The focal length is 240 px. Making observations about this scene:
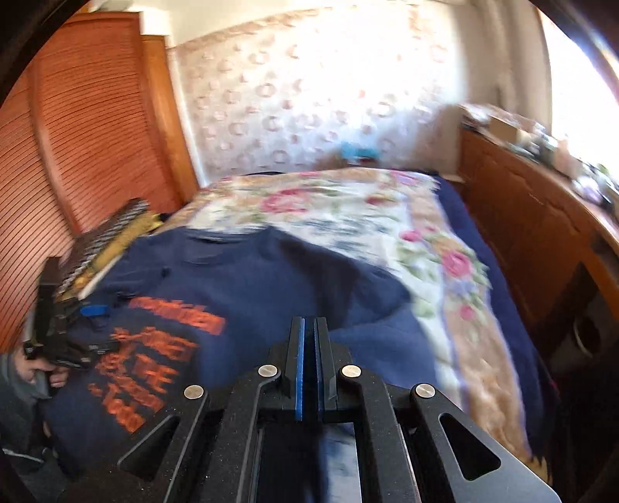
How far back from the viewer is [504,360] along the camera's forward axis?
0.398m

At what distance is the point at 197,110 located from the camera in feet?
5.502

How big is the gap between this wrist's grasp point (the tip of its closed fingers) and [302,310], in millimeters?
133

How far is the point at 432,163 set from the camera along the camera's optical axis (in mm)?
1678

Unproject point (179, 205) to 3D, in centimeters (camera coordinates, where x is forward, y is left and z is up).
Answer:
(129.3, 77.6, 37.9)

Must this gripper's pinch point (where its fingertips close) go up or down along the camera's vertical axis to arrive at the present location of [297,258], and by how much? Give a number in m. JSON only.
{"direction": "up", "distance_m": 0.048}

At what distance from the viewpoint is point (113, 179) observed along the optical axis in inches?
31.20

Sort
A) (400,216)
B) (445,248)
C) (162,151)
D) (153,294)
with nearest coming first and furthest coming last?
(153,294) → (445,248) → (400,216) → (162,151)

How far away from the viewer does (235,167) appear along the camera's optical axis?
2038 millimetres

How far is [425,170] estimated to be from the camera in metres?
1.722

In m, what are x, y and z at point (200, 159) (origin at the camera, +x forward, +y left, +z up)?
(2.024, 1.035, 1.049)

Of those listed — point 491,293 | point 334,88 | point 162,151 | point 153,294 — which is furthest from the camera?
point 334,88

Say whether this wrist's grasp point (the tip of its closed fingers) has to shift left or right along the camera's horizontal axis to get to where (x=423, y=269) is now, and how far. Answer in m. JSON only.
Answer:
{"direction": "right", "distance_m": 0.346}

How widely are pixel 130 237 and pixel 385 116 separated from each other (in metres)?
1.861

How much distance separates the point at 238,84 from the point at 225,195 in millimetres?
1137

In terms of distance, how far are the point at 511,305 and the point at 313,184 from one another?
105.4 cm

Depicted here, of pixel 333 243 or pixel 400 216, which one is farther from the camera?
pixel 400 216

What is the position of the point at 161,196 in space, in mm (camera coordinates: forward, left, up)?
(1131, 816, 395)

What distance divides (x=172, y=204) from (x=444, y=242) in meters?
1.395

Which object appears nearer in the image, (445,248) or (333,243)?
(333,243)

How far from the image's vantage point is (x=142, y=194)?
0.990 meters

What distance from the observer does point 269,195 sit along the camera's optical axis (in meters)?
1.202

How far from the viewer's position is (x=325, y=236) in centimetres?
38.1

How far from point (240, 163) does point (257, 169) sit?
7.20 inches

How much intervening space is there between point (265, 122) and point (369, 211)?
1.376 m

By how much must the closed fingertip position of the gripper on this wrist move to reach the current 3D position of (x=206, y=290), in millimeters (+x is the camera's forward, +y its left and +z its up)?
(181, 139, 5)

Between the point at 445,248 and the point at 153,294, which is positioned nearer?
the point at 153,294
